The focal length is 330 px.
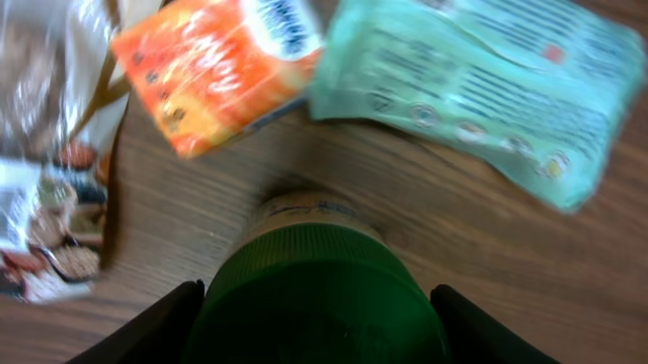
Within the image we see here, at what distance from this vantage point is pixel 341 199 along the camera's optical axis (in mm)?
162

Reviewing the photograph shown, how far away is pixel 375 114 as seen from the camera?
0.416 feet

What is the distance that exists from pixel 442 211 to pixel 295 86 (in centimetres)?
9.5

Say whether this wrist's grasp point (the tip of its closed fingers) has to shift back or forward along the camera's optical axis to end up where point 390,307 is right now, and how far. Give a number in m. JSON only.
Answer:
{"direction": "back", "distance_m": 0.026}

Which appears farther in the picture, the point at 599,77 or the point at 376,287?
the point at 599,77

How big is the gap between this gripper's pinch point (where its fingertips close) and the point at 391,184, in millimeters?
81

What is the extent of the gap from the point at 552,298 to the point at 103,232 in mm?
236

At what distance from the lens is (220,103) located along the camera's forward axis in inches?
5.02

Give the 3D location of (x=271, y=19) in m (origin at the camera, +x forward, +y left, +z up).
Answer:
(0.122, 0.018, 0.060)

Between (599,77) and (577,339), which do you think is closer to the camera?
(599,77)

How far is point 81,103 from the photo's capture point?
134 mm

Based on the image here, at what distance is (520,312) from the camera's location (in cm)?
17.5

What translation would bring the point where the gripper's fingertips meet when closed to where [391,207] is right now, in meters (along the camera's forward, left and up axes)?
(0.068, -0.035, 0.022)

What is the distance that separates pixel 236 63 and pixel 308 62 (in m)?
0.027

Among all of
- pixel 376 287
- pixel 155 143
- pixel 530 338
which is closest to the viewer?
pixel 376 287

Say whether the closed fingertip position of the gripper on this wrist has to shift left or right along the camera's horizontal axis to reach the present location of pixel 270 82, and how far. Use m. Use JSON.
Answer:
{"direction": "left", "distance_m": 0.019}

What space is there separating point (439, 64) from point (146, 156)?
0.448 feet

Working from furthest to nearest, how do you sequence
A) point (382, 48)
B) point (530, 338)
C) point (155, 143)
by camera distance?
point (530, 338), point (155, 143), point (382, 48)

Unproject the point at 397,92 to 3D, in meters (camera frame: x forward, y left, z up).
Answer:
(0.125, -0.029, 0.034)

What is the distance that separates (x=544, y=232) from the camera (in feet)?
0.544

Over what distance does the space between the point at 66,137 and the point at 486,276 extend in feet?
0.678

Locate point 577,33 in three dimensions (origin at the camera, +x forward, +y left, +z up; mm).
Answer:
(125, -99, 57)

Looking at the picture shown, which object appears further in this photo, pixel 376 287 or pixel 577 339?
pixel 577 339

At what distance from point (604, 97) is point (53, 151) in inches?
8.81

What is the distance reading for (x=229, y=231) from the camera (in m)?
0.164

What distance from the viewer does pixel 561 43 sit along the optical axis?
0.125 metres

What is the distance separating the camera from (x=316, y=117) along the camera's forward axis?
0.130 metres
